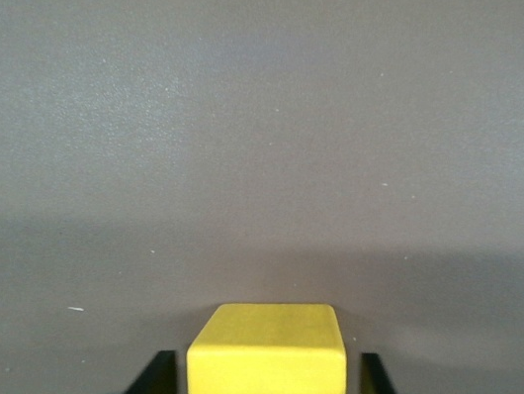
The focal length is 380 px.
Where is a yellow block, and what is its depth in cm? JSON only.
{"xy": [267, 361], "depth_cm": 11.8}
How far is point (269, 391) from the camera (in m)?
0.118
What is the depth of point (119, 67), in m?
0.155
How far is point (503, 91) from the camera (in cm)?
15.5
